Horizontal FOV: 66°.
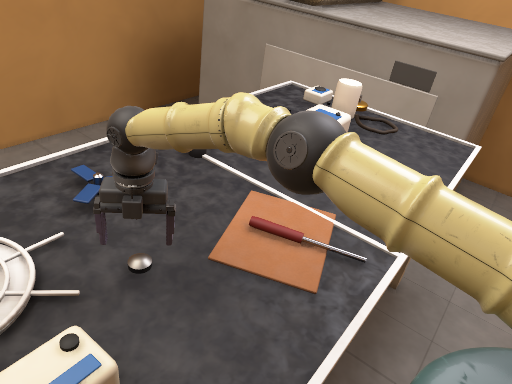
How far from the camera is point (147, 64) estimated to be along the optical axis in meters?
3.148

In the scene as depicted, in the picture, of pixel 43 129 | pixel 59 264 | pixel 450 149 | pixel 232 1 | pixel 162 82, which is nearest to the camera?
pixel 59 264

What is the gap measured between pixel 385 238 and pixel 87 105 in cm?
290.7

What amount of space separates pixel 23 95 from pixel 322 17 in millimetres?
1889

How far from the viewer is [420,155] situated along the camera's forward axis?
1447 mm

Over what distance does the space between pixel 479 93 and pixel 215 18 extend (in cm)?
150.9

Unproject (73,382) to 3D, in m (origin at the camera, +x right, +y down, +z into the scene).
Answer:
(-0.239, 0.249, 0.515)

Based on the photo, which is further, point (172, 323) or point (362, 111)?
point (362, 111)

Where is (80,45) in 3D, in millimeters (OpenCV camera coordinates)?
(-1178, -983, 2641)

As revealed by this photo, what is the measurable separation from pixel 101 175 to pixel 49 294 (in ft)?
1.151

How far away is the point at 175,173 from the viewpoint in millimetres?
1120

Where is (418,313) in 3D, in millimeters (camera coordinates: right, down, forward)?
(745, 557, 1805)

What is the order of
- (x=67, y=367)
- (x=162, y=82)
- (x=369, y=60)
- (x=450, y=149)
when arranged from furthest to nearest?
1. (x=162, y=82)
2. (x=369, y=60)
3. (x=450, y=149)
4. (x=67, y=367)

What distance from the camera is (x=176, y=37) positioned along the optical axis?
3269mm

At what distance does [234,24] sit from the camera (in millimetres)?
2292

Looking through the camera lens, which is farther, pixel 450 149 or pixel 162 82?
pixel 162 82

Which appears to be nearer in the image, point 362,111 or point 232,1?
point 362,111

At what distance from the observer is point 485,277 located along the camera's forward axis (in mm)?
339

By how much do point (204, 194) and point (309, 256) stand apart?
33.6 cm

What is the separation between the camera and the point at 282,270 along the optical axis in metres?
0.835

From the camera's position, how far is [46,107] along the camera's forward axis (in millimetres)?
2634

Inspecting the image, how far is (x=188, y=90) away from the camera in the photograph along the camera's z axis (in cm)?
364.5

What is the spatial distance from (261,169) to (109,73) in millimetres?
2182
